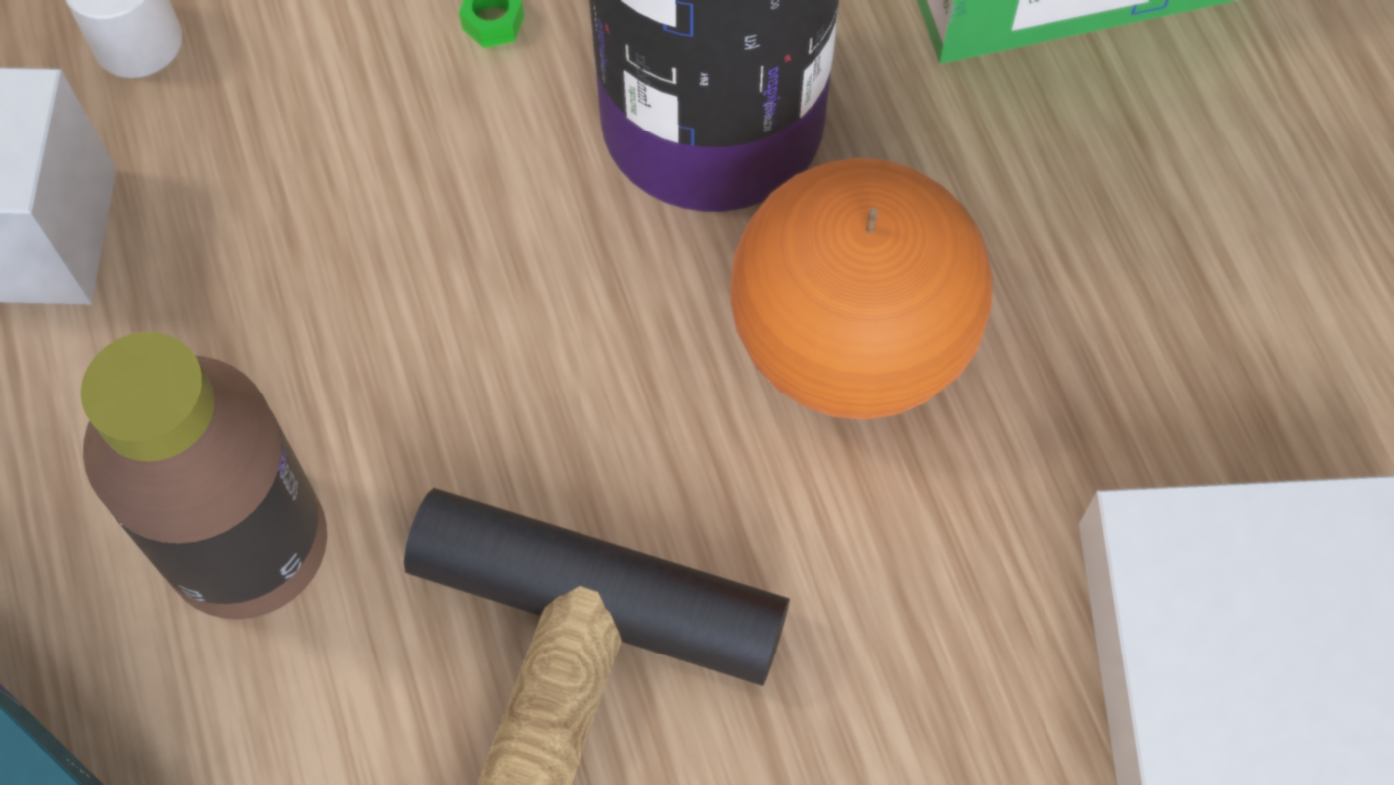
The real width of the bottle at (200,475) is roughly 1.9 inches.
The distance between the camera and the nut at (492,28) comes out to 24.4 inches.
